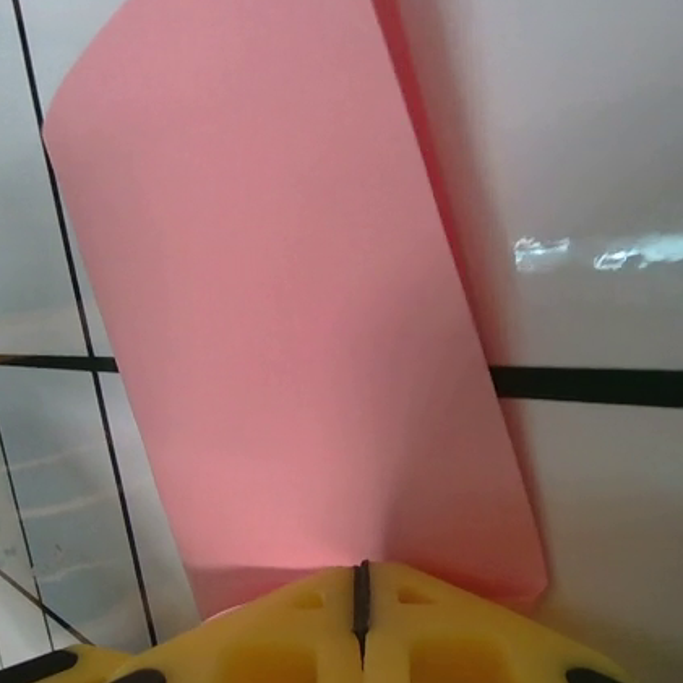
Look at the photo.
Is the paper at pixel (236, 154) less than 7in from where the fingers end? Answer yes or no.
Yes
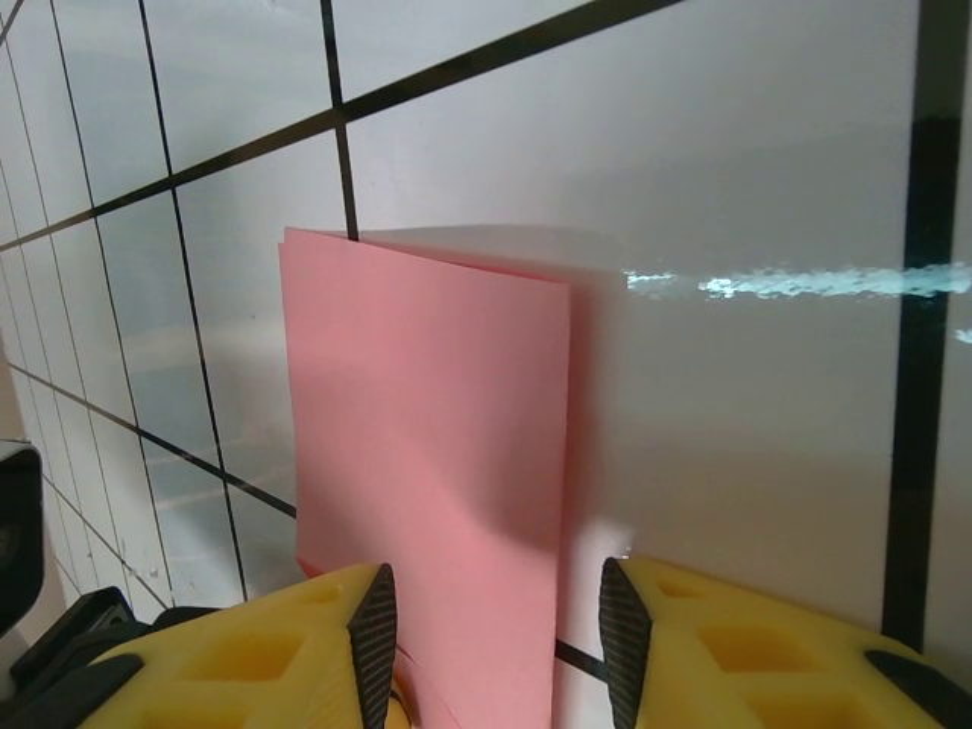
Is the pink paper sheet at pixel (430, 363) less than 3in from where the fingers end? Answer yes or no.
Yes
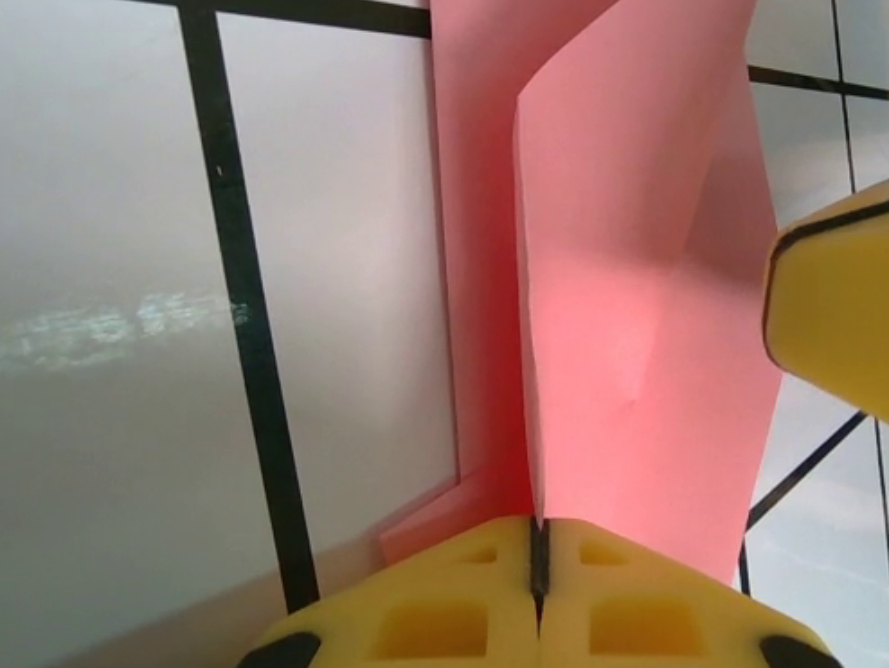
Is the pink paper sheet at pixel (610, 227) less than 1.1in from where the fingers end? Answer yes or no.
No
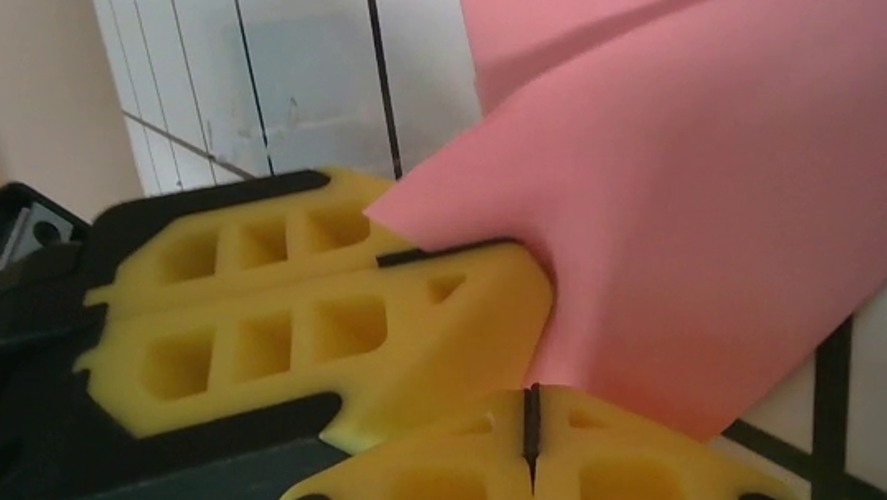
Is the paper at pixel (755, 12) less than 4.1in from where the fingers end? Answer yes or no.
Yes
